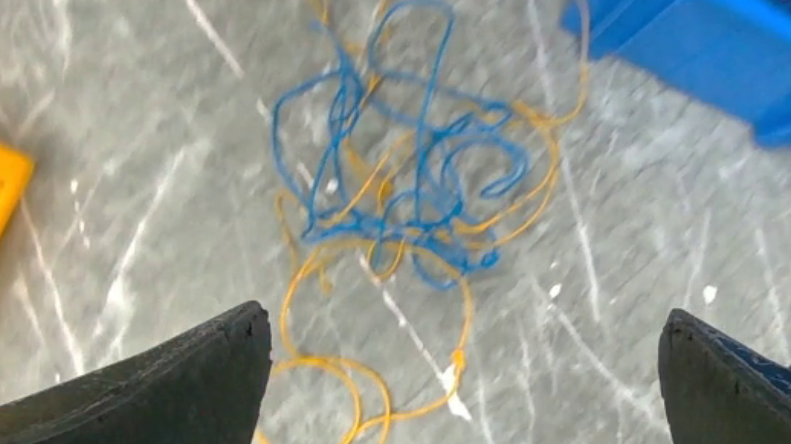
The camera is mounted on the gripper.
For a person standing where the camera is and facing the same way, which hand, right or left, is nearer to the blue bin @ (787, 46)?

right

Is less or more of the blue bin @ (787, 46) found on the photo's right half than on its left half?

more

